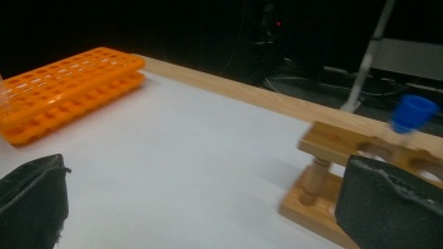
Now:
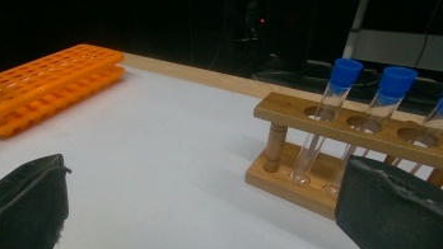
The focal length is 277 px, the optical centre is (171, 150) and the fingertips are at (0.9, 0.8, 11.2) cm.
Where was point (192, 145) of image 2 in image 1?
[218, 166]
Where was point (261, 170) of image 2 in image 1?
[297, 203]
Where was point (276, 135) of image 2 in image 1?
[319, 168]
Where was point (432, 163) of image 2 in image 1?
out of view
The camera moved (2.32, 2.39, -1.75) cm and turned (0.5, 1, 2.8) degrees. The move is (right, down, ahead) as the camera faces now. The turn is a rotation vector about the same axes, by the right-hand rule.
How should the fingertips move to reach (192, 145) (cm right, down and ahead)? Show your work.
In image 1: (218, 166)
Lens distortion: small
Corrected for the turn = (218, 166) rotated by (-0.5, -1, -2.8) degrees = (214, 166)
Shift in x = 214 - 192 = 22 px
Pixels from centre = 214 - 171 = 43 px
Depth = (focal length * move right - pixels from centre * move ahead) / shift = (277 * 2.32 - 43 * (-1.75)) / 22 = (642.64 - (-75.25)) / 22 = 717.89 / 22 = 32.6 cm
Right of the camera = (x - centre x) * depth / focal length = (192 - 171) * 32.6 / 277 = 2.5 cm
Down from the camera = (y - centre y) * depth / focal length = (145 - 150) * 32.6 / 277 = -0.6 cm
Offset = (right, down, depth) - fingertips = (2.5, -0.6, 32.6) - (0.9, 0.8, 11.2) = (1.6, -1.4, 21.4) cm
Would closing now pinch that exact spot? no
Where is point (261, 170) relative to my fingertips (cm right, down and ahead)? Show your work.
In image 1: (297, 203)
Lens distortion: small
Corrected for the turn = (297, 203) rotated by (-0.5, -1, -2.8) degrees = (294, 199)
Shift in x = 294 - 261 = 33 px
Pixels from centre = 294 - 171 = 123 px
Depth = (focal length * move right - pixels from centre * move ahead) / shift = (277 * 2.32 - 123 * (-1.75)) / 33 = (642.64 - (-215.25)) / 33 = 857.89 / 33 = 26.0 cm
Right of the camera = (x - centre x) * depth / focal length = (261 - 171) * 26.0 / 277 = 8.4 cm
Down from the camera = (y - centre y) * depth / focal length = (170 - 150) * 26.0 / 277 = 1.9 cm
Offset = (right, down, depth) - fingertips = (8.4, 1.9, 26.0) - (0.9, 0.8, 11.2) = (7.5, 1.1, 14.8) cm
Would closing now pinch that exact spot? no
